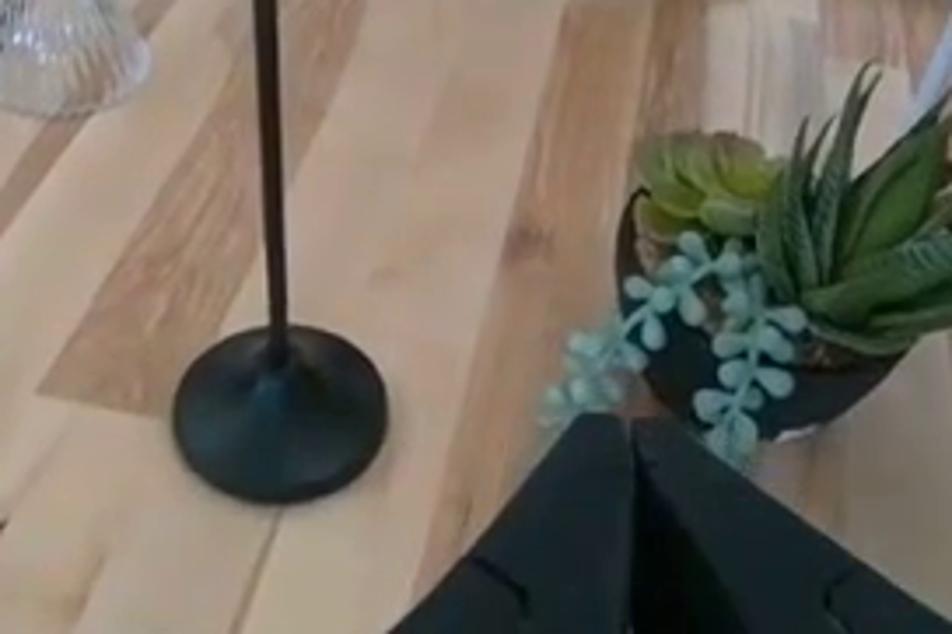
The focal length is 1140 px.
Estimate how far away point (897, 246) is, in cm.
31.7
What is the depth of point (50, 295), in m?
0.39
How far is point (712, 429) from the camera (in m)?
0.33
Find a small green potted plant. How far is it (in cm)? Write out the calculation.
Position in the image: (803, 260)
Edges: (544, 410), (950, 141)
Size in the image = sqrt((950 - 544)^2 + (410 - 141)^2) = 487 px
Real size ≈ 14.2 cm
Distance = focal length * real size / size in the image = 1140 * 14.2 / 487 = 33.2 cm
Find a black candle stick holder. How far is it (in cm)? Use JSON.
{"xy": [281, 397], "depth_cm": 35.3}
